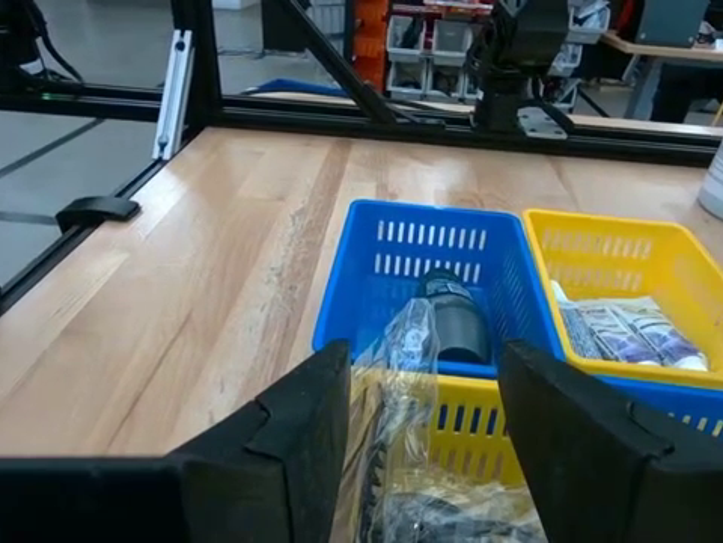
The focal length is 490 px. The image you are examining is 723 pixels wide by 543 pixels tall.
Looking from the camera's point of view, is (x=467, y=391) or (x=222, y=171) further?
(x=222, y=171)

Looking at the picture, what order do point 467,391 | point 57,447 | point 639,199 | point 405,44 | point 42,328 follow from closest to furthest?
point 467,391, point 57,447, point 42,328, point 639,199, point 405,44

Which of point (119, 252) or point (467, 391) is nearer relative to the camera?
point (467, 391)

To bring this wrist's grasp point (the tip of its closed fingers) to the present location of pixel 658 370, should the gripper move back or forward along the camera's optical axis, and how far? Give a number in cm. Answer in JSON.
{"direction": "forward", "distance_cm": 10.1}

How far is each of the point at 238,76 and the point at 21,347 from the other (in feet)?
11.035

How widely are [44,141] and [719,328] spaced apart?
315.7 centimetres

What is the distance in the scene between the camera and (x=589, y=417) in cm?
6.8

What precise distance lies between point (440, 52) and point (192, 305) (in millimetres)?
1999

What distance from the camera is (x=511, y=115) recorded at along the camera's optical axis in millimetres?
577

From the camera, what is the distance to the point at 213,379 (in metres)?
0.271

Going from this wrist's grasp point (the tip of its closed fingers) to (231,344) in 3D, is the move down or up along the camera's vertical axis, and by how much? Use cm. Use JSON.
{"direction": "down", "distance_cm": 2.5}

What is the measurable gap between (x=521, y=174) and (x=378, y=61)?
6.686ft

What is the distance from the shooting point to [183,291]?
1.096ft

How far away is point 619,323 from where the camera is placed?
0.998 ft

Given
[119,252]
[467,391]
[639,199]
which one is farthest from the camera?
[639,199]

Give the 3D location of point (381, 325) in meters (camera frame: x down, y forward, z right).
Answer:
(0.034, 0.316, 0.013)

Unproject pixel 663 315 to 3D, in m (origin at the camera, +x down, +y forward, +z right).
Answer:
(0.029, 0.308, 0.195)

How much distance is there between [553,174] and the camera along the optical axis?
0.538 metres

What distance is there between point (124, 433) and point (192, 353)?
5.9 centimetres

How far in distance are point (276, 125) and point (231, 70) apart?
124.15 inches

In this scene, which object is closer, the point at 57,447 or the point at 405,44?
the point at 57,447

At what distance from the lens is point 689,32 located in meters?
1.805

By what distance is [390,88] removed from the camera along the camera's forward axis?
2.152m

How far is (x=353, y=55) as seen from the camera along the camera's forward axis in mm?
2452

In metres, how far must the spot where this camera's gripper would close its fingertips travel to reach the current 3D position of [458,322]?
0.147

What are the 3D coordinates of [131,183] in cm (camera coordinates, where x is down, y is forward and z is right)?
(-8.4, 46.8, -21.8)

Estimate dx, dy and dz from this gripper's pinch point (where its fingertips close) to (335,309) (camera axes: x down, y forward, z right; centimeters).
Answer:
(0.0, 13.7, -2.7)
